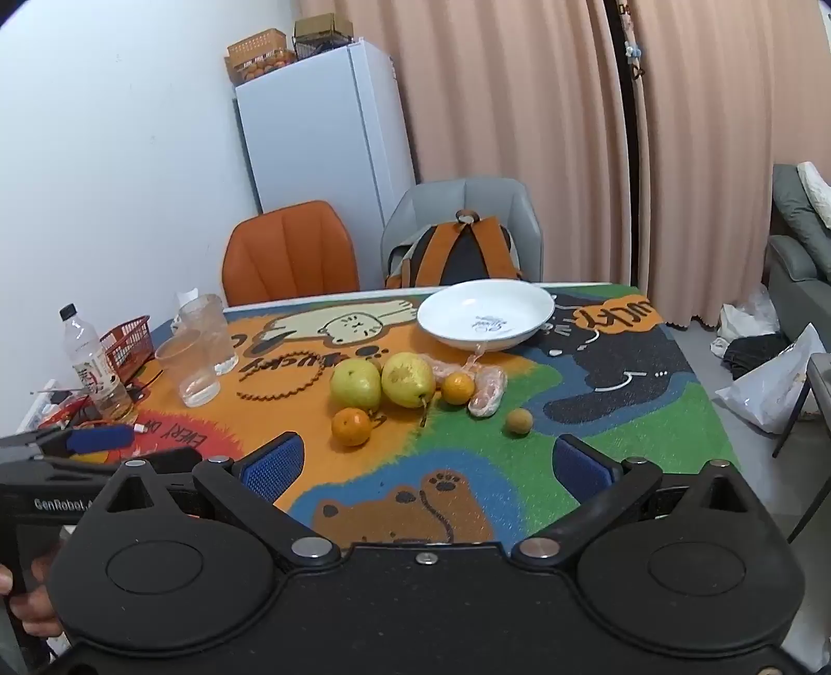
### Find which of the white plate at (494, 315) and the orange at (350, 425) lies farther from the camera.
The white plate, by depth.

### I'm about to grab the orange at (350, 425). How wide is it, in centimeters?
I'd say 4.3 centimeters.

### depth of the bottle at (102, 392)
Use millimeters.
It's roughly 452 millimeters from the lens.

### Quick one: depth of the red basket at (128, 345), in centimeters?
I'd estimate 66.0 centimeters.

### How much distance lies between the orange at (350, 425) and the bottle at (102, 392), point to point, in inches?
Somewhere around 17.3 inches.

